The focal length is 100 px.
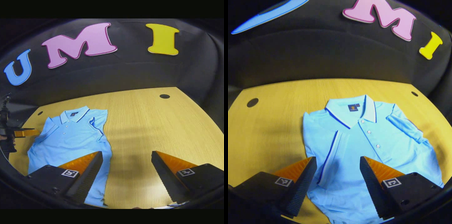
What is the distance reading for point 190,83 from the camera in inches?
18.49

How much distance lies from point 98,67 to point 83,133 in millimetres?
392

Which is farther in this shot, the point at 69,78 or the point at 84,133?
the point at 69,78

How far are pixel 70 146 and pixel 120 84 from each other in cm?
47.2

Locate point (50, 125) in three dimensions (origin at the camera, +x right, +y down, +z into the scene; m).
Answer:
(-0.348, 0.074, 0.423)

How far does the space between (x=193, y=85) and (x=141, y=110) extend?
21.23 inches

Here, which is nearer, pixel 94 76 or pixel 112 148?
pixel 112 148

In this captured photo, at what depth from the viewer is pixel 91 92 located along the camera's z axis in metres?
0.61

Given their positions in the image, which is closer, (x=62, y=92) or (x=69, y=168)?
(x=69, y=168)

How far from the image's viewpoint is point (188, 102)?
374 millimetres

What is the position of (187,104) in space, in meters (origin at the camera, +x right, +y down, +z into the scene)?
(0.379, -0.054, 0.364)

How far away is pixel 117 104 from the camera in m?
0.47

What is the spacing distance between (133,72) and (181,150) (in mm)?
498

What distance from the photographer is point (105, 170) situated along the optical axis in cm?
20.7

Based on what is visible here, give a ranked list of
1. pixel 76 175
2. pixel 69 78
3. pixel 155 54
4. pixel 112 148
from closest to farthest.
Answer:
pixel 76 175, pixel 112 148, pixel 155 54, pixel 69 78

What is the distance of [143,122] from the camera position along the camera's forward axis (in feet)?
1.09

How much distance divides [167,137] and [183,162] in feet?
0.66

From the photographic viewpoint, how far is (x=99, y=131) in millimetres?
332

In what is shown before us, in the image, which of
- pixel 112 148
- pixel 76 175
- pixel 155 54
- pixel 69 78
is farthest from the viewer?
pixel 69 78

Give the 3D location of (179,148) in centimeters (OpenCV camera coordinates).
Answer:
(19.6, 12.2, 20.2)

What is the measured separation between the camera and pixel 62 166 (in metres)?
0.08

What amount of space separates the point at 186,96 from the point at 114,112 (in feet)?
1.48

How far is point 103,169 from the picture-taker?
0.21 m
